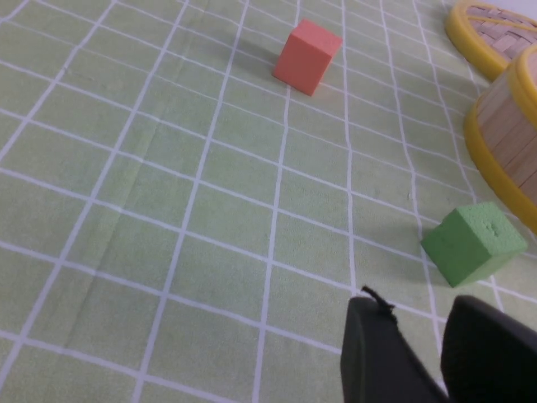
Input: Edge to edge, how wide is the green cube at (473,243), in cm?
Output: Something like 4.8 cm.
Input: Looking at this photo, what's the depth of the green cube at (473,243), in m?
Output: Roughly 0.280 m from the viewpoint.
